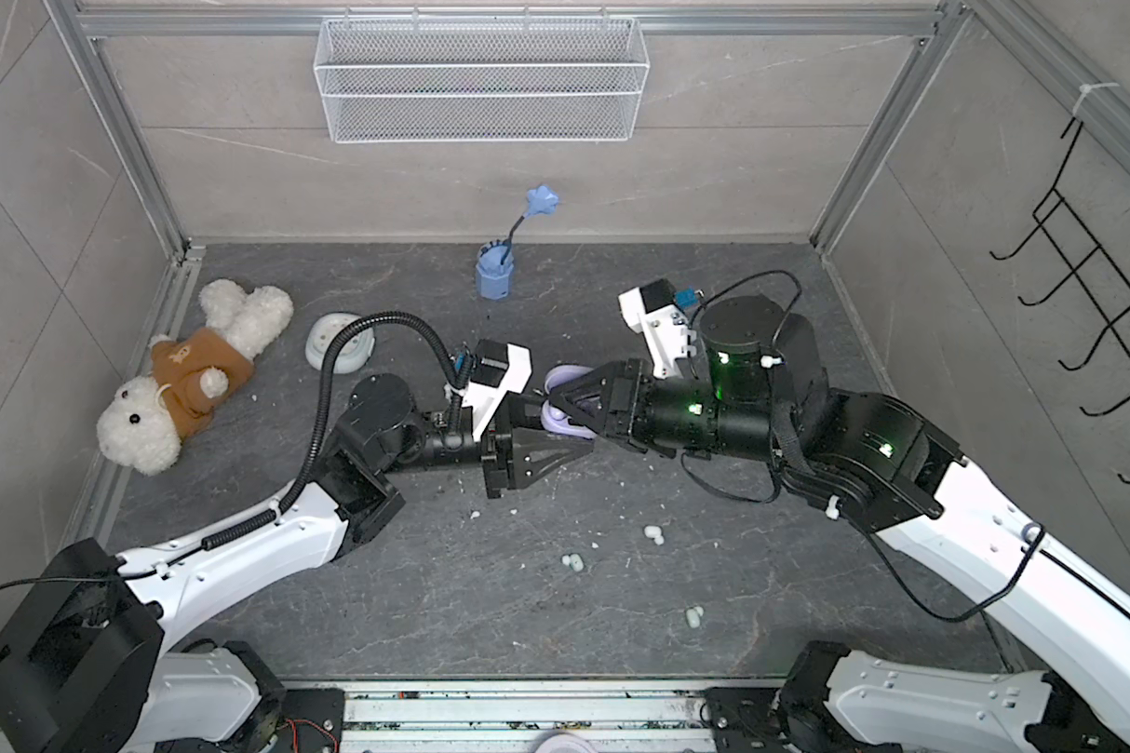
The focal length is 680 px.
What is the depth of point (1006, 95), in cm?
85.7
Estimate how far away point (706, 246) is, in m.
1.235
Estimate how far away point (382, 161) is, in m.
1.137
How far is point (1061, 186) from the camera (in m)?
0.780
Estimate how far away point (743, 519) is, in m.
0.911
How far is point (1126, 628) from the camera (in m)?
0.396
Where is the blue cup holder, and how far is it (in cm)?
(496, 259), 108.8 cm
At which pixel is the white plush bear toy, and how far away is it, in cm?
(245, 322), 98.6 cm
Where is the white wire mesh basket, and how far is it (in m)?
(423, 89), 0.899 m
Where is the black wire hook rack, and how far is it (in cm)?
(1089, 273), 74.0 cm
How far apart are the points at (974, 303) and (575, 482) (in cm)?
59.7
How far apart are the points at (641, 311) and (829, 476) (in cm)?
20.2
